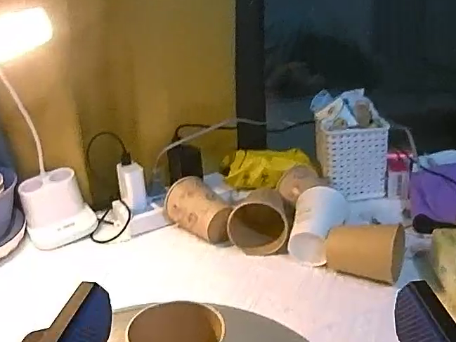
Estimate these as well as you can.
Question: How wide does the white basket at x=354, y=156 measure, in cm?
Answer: 10.1 centimetres.

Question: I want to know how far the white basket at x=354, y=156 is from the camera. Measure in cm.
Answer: 62.1 centimetres.

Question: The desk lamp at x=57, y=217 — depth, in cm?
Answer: 57.7 centimetres.

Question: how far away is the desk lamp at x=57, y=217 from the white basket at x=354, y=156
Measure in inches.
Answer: 17.4 inches.

